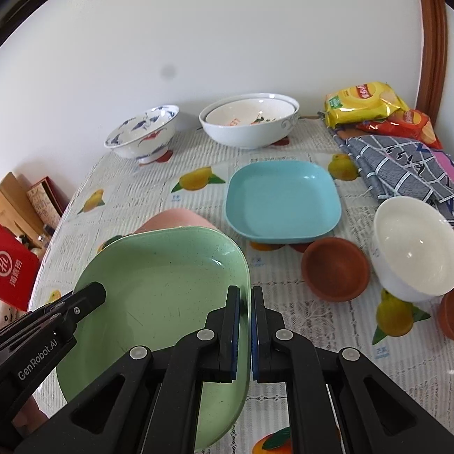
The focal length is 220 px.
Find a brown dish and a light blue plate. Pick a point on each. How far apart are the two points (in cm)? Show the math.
Brown dish: pixel (336, 268), depth ≈ 20.9 cm
Light blue plate: pixel (278, 202), depth ≈ 28.8 cm
Gap across the image ≈ 9.5 cm
Depth gap = 28.8 − 20.9 = 7.9 cm
Straight-line distance = √(gap across the image² + depth gap²) = √(9.5² + 7.9²) = 12.4 cm
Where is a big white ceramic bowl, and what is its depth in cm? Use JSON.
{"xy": [415, 249], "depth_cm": 20.3}
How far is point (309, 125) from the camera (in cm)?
42.4
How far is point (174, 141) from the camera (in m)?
0.457
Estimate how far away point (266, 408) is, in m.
0.152
